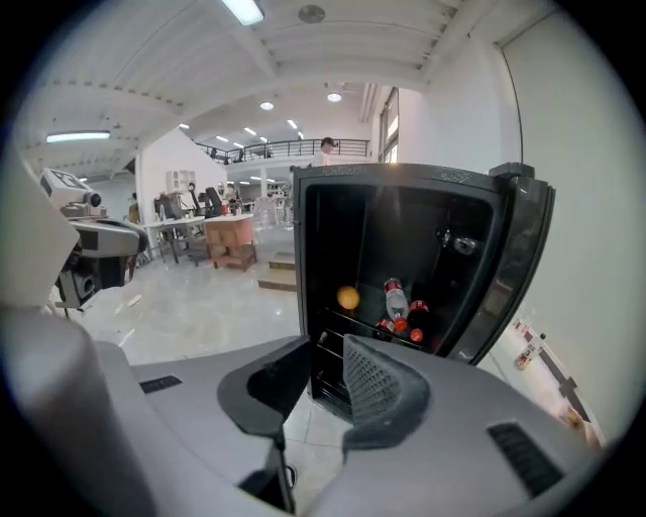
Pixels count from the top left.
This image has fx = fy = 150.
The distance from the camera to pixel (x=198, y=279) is 1.923 m.
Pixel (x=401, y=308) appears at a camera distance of 0.429 m.
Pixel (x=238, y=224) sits 2.056 m from the camera.
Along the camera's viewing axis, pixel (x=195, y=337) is 1.033 m out.
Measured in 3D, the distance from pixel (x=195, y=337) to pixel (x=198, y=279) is 1.241 m.
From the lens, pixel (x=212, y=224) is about 1.967 m away.
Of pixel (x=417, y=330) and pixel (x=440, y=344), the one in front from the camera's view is pixel (x=440, y=344).
